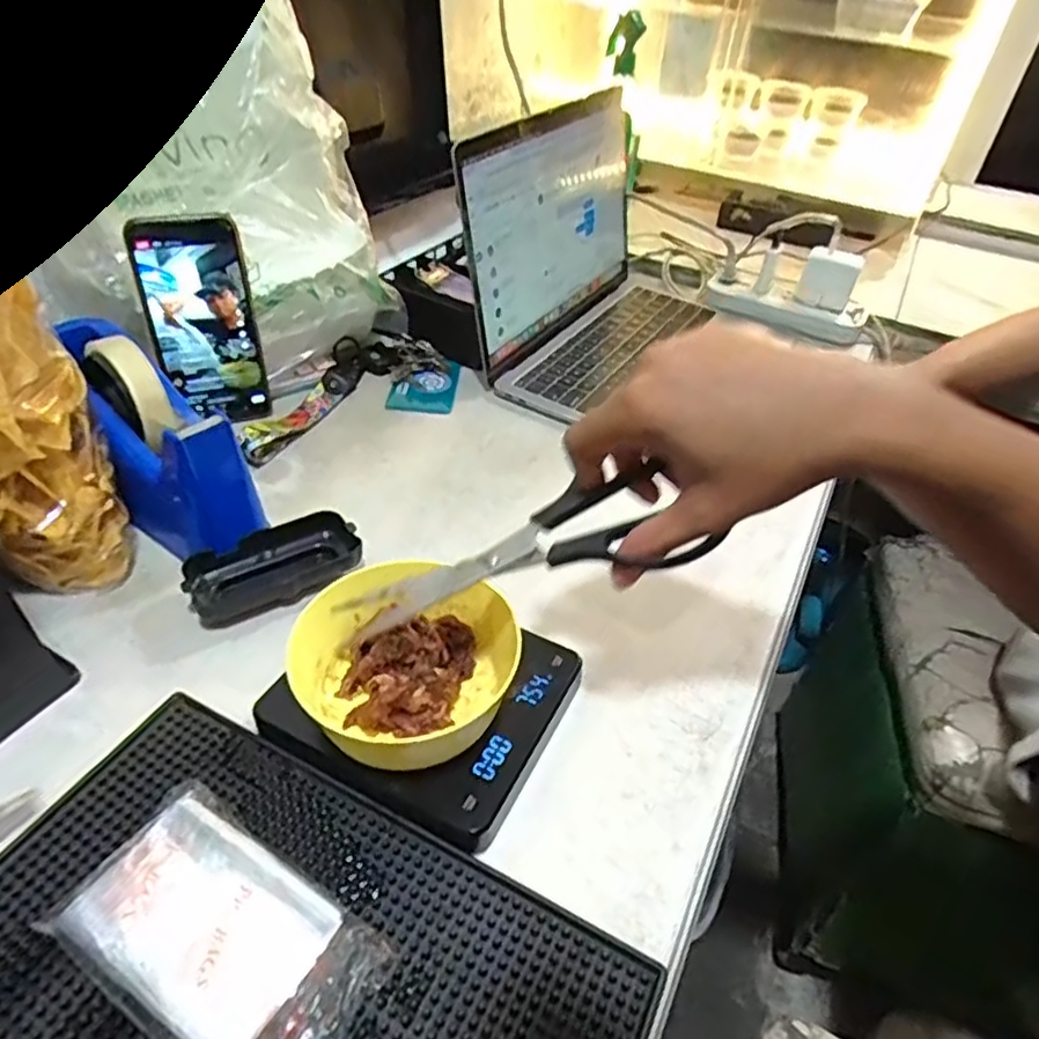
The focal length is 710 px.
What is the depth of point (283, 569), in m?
0.466
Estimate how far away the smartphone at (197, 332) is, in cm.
57.1
